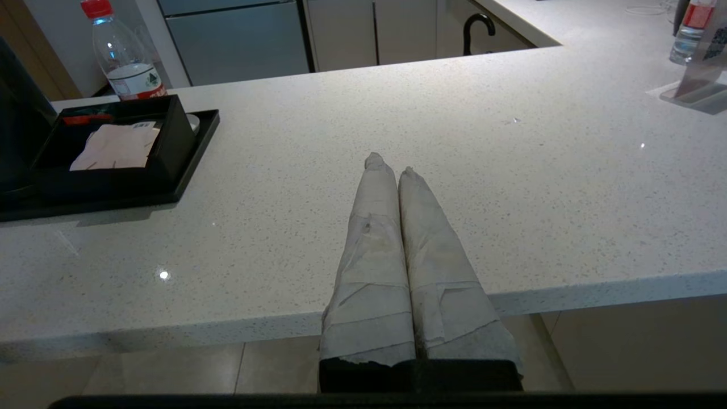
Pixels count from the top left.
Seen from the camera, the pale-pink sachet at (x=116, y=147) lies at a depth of 45.2 cm.
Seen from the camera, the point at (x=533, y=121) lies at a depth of 55.5 cm.
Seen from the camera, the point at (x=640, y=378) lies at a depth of 74.0 cm.
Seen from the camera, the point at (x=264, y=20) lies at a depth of 179.0 cm.
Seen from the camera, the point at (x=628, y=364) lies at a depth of 76.7 cm.
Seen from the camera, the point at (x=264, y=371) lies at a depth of 125.3 cm.
